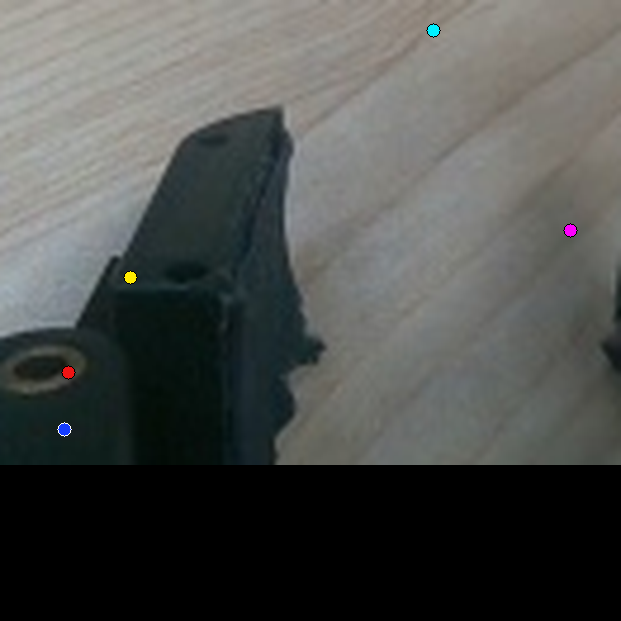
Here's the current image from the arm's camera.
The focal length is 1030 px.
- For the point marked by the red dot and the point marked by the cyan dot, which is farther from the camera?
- Between the point marked by the red dot and the point marked by the cyan dot, the more distant from the lens is the point marked by the cyan dot.
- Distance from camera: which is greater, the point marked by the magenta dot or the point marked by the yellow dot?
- From the camera's viewpoint, the farther of the point marked by the magenta dot and the point marked by the yellow dot is the point marked by the magenta dot.
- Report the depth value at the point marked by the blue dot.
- The distance from the camera to the point marked by the blue dot comes out to 6.5 cm.
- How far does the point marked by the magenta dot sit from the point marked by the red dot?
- Measured point to point, the point marked by the red dot and the point marked by the magenta dot are 6.3 cm apart.
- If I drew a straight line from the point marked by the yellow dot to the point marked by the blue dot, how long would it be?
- The straight-line distance between the point marked by the yellow dot and the point marked by the blue dot is 1.3 cm.
